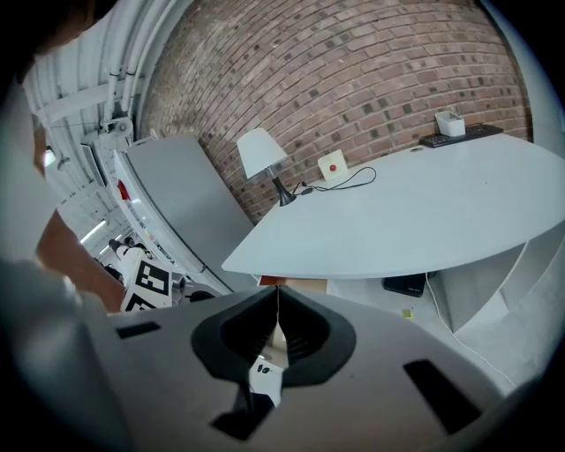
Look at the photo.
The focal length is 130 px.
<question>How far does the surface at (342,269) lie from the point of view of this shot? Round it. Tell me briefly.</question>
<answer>The depth of the surface at (342,269) is 20 cm.</answer>
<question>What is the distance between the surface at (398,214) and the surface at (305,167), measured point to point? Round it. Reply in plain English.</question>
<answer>Straight-line distance, the surface at (398,214) to the surface at (305,167): 59 cm.</answer>
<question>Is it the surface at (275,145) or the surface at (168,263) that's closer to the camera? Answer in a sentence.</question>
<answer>Measured from the camera, the closer of the surface at (275,145) and the surface at (168,263) is the surface at (275,145).</answer>
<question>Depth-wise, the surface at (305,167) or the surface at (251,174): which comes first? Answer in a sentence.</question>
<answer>Between the surface at (305,167) and the surface at (251,174), the lens is nearest to the surface at (251,174).</answer>
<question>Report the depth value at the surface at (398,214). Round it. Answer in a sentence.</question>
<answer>In this image, the depth of the surface at (398,214) is roughly 21 cm.</answer>
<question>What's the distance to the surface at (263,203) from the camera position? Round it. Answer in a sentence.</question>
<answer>The camera is separated from the surface at (263,203) by 100 cm.</answer>
